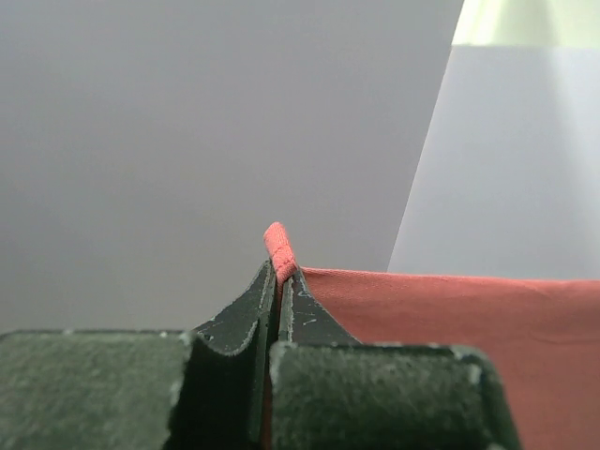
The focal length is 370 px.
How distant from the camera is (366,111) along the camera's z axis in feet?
3.11

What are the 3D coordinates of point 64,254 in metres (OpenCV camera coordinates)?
(-0.466, 0.054, 0.722)

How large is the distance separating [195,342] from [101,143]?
2.469 feet

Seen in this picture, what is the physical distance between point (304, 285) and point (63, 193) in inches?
28.39

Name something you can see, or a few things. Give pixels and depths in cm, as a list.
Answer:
- pink hem (278, 252): 14.0 cm

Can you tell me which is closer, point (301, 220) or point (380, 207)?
point (301, 220)

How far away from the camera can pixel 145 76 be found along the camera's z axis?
0.67m

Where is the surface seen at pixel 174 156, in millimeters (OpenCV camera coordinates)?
(-255, -147, 754)

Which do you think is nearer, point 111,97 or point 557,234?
point 111,97

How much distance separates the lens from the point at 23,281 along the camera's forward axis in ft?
2.31

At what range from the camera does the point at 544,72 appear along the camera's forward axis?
833mm

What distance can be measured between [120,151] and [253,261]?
41.3cm

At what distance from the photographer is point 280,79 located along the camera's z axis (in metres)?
0.80

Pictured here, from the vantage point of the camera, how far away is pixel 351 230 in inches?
42.90

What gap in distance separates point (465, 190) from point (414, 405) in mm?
1061

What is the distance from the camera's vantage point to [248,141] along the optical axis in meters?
0.82

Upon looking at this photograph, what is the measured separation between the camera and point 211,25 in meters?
0.69

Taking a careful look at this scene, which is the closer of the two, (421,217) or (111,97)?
(111,97)
